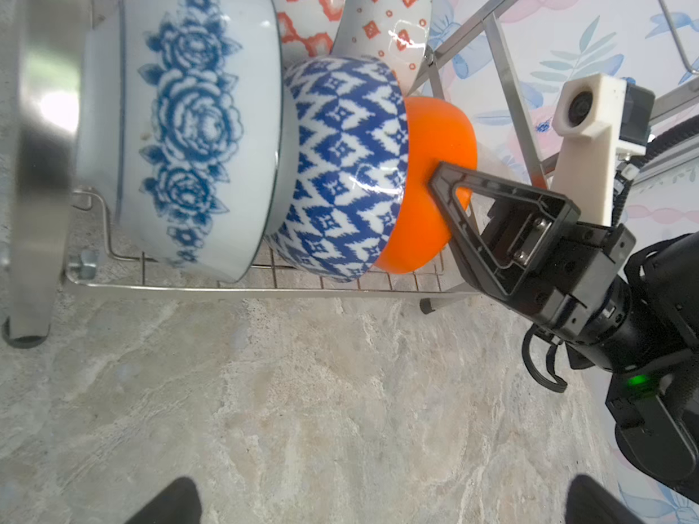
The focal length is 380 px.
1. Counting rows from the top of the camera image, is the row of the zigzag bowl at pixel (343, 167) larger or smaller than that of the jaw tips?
Smaller.
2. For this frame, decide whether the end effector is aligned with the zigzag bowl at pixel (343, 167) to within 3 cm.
No.
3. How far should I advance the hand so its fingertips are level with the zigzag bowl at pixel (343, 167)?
10.6 cm.
